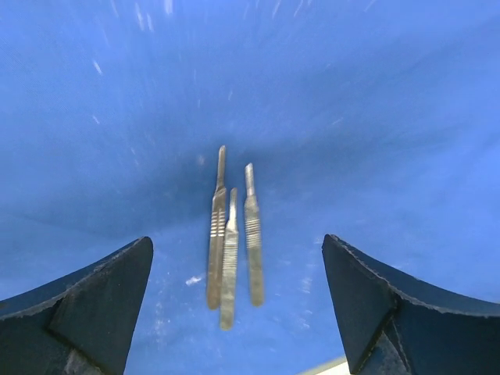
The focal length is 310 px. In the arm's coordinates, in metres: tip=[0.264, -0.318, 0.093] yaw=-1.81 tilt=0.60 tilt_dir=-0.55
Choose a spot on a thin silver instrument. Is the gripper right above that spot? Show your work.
Thin silver instrument: pixel (217, 223)
Where the gripper would land: (221, 198)
Offset right in the image ≈ -0.003 m
Offset up in the image ≈ -0.018 m
Image right, in the arm's axes = (cos(yaw), sin(yaw)) = (cos(-1.81), sin(-1.81)) = (-0.237, -0.972)
Image up, in the arm's axes = (-sin(yaw), cos(yaw)) = (0.972, -0.237)
Move = offset right × image right + offset up × image up = -0.003 × (-0.237, -0.972) + (-0.018) × (0.972, -0.237) = (-0.017, 0.007) m
Target = tip + move = (0.264, -0.318) + (-0.017, 0.007) = (0.247, -0.311) m
Length of the move = √((-0.017)² + 0.007²) = 0.018 m
Lined up (within 0.02 m)? 0.018 < 0.02, so yes
